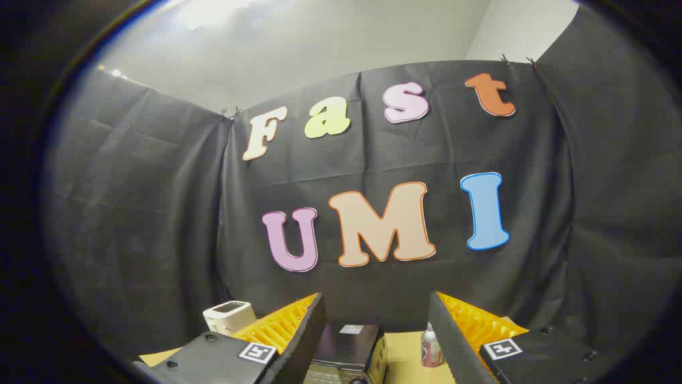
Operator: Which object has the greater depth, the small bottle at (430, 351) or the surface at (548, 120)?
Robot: The surface at (548, 120) is further away.
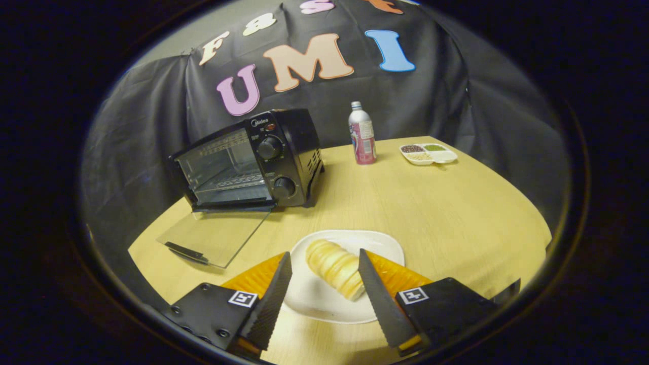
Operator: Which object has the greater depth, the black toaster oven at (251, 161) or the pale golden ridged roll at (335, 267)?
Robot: The black toaster oven is further away.
